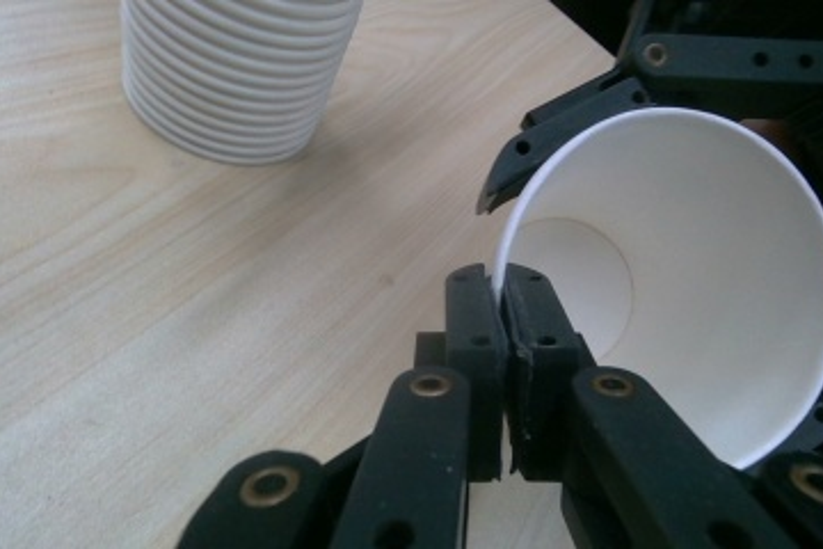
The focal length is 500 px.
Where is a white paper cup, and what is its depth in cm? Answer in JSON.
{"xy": [232, 62], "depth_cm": 15.6}
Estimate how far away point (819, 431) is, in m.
0.093
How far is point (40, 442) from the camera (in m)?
0.117
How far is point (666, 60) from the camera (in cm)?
10.9
